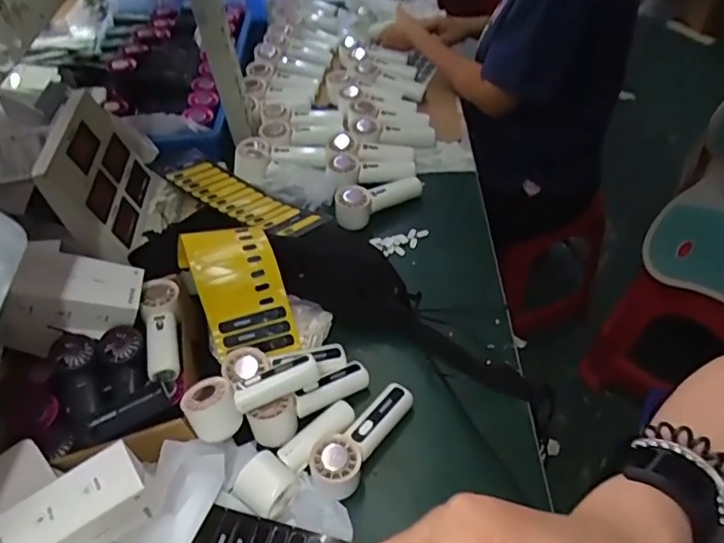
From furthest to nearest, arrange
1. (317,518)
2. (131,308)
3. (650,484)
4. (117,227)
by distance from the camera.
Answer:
(117,227) > (131,308) > (317,518) > (650,484)

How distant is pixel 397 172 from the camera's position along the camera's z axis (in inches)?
38.25

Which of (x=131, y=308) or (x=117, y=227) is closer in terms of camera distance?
(x=131, y=308)

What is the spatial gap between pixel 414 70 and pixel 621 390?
0.926m

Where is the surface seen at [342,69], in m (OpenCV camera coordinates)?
(-0.043, -0.443, 1.209)

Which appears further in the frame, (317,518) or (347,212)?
(347,212)

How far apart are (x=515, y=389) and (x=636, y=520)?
501mm

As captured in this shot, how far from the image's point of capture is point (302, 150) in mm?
999

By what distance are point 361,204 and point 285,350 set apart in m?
0.286

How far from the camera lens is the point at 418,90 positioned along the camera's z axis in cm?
110.5

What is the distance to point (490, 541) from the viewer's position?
174 millimetres

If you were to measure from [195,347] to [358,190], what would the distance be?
0.359 m

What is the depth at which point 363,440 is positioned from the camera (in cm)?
63.6

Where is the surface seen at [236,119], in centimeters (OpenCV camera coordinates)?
(-22.6, -27.4, 99.5)

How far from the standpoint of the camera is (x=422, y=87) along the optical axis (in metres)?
1.101

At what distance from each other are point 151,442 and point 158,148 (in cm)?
56.0

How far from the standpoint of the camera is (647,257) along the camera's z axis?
116.9cm

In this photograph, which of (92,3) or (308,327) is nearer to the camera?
(308,327)

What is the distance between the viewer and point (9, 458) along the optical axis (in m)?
0.614

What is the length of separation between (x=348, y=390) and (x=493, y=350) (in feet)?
0.671

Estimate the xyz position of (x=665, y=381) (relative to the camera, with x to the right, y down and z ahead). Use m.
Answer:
(0.705, 0.255, 1.280)

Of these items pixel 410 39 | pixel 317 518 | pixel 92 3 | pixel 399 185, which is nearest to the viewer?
pixel 317 518

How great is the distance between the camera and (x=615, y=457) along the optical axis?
4.443 feet
